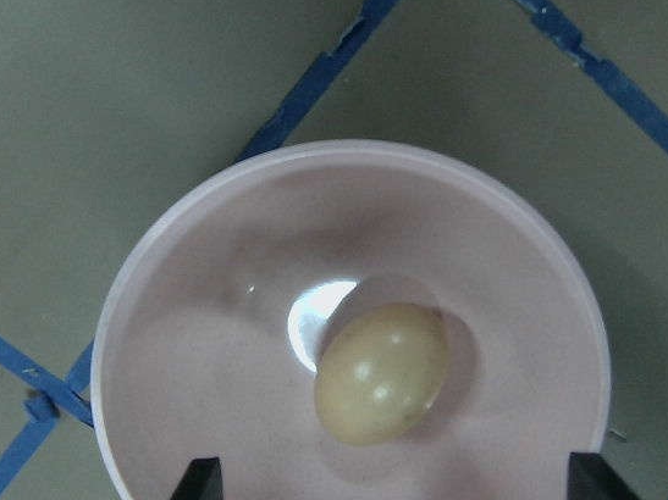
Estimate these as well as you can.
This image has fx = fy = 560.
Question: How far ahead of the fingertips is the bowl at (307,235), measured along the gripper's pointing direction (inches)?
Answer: The bowl at (307,235): 2.1 inches.

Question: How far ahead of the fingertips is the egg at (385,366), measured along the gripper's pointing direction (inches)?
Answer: The egg at (385,366): 1.3 inches.

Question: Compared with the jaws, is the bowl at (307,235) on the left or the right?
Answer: Looks like left.

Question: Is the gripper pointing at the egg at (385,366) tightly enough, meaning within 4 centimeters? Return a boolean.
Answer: true

